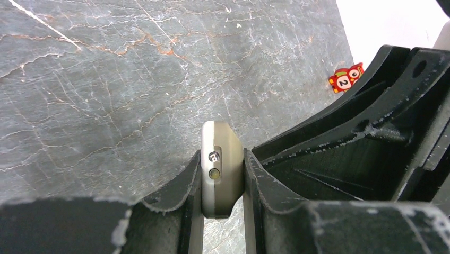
Input: Ignore everything else; how wide is the small beige battery-sized cylinder located at [222, 150] in cm? Return JSON.
Output: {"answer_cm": 2.1}
Input: Which lies at a shorter distance from the camera: the red owl sticker located at [347, 75] or the small beige battery-sized cylinder located at [222, 150]? Return JSON.
Output: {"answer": "small beige battery-sized cylinder"}
Input: Actual length of the small beige battery-sized cylinder located at [222, 150], please. [cm] Return JSON.
Output: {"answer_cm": 4.6}
